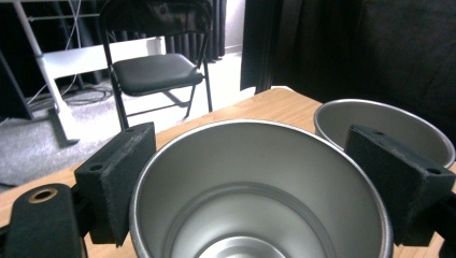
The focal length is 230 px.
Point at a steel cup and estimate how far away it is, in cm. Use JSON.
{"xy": [258, 188], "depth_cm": 10.3}
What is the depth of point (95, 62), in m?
1.498
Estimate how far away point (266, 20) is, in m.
1.258
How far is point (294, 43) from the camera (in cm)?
151.1
